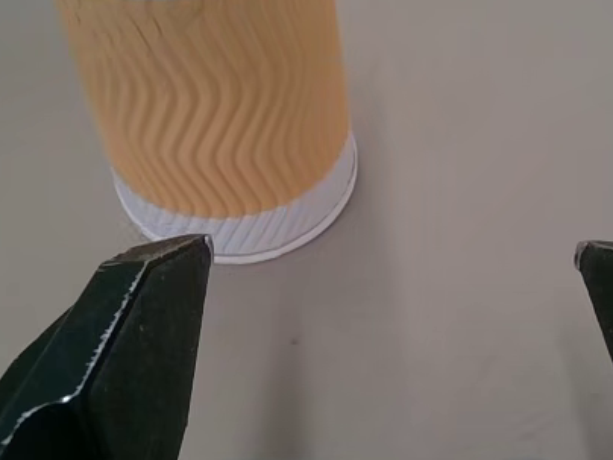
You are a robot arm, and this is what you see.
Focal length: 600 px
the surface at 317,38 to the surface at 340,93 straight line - 1.0 inches
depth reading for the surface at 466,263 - 6.1 inches
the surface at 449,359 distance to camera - 5.5 inches
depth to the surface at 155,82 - 4.8 inches
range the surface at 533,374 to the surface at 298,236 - 2.7 inches
